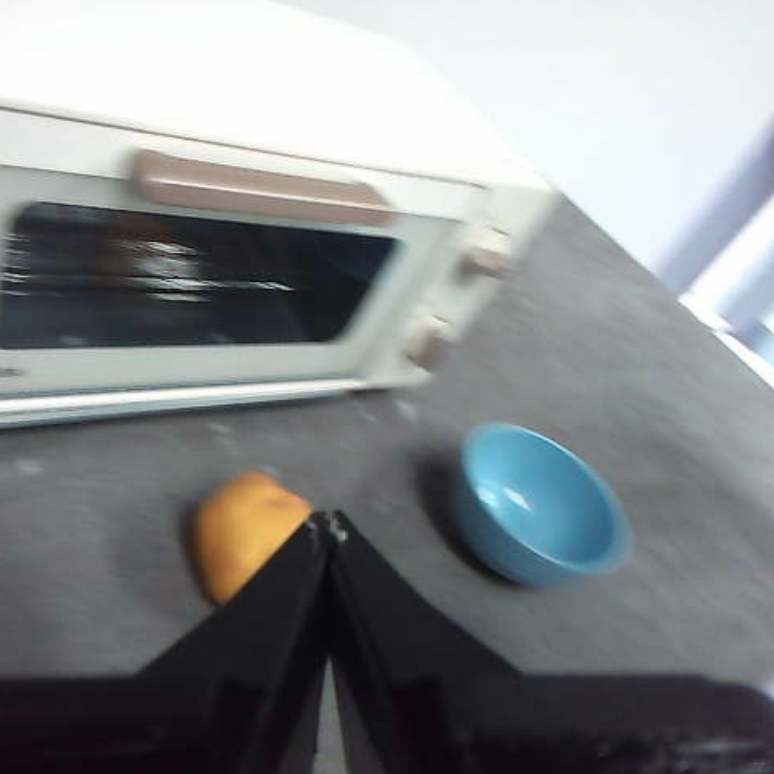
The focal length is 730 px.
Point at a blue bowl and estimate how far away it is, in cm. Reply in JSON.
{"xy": [542, 520], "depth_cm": 53.1}
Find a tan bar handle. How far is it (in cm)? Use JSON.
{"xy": [176, 181], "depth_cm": 30.1}
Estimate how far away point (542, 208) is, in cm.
47.1
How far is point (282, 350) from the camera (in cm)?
46.8
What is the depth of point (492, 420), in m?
0.63
